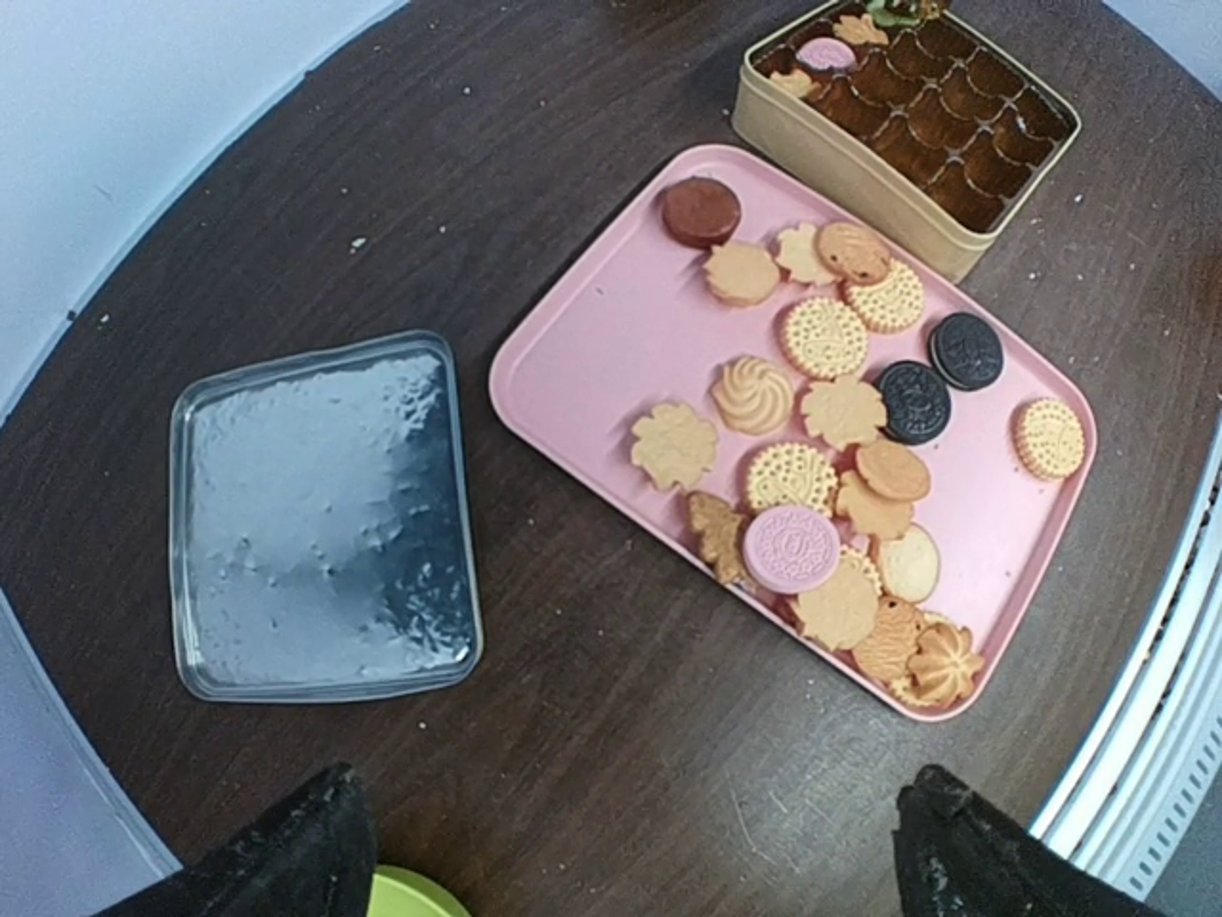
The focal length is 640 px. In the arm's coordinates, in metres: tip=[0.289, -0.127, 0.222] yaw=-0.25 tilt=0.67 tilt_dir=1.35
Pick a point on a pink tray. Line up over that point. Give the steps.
Pink tray: pixel (631, 335)
Going straight down, the gripper lands at: (645, 696)
Error right in the image ~ -0.007 m
Error up in the image ~ 0.185 m
Image right, in the arm's axes = (cos(yaw), sin(yaw)) = (cos(-0.25), sin(-0.25)) = (0.969, -0.247)
Image up, in the arm's axes = (-sin(yaw), cos(yaw)) = (0.247, 0.969)
Move = error right * image right + error up * image up = -0.007 * (0.969, -0.247) + 0.185 * (0.247, 0.969) = (0.039, 0.181) m
Goal = tip + move = (0.289, -0.127) + (0.039, 0.181) = (0.328, 0.054) m
Length of the move = sqrt(0.039**2 + 0.181**2) = 0.185 m
Lined up before moving (within 0.02 m)? 0.185 >= 0.02, so no
